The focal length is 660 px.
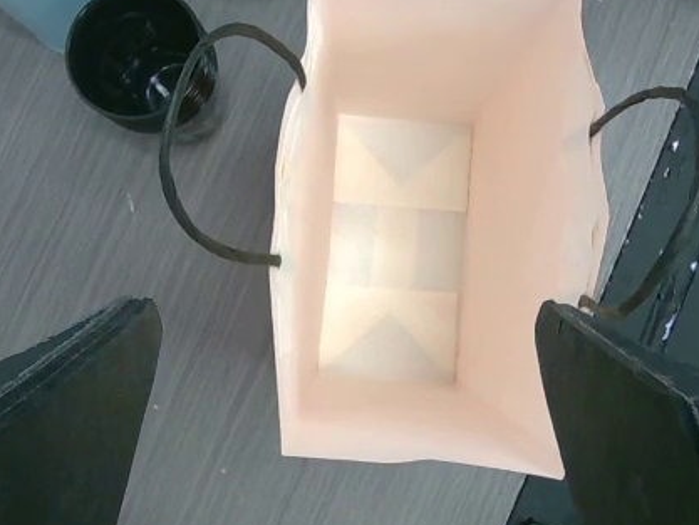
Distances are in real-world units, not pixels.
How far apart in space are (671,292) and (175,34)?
16.77 inches

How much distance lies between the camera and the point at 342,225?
52.8cm

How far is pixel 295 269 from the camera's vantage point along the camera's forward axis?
10.98 inches

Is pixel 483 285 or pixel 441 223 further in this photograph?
pixel 441 223

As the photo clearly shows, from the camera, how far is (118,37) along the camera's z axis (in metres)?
0.443

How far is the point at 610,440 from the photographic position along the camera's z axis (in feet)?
0.355

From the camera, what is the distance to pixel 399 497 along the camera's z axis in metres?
0.519

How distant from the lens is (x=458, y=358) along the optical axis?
0.519 meters

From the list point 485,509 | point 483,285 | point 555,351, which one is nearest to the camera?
point 555,351

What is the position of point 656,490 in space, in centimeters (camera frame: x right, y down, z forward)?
(4.3, 3.2, 9.2)

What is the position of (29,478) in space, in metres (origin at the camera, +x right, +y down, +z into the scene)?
(-0.044, 0.030, 0.092)

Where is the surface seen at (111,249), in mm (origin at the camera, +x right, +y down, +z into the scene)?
(-191, -11, 532)

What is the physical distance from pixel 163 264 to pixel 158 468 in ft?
0.525

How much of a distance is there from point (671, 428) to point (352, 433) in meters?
0.184

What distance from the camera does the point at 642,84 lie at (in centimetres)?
52.9

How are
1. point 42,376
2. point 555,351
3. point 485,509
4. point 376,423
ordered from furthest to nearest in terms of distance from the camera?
point 485,509 > point 376,423 > point 555,351 > point 42,376

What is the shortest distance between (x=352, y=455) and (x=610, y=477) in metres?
0.156

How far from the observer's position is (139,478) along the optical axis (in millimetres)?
524

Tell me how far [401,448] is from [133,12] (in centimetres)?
33.8

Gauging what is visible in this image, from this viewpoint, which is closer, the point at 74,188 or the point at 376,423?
the point at 376,423

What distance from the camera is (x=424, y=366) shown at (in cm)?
52.3

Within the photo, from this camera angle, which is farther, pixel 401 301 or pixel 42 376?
pixel 401 301
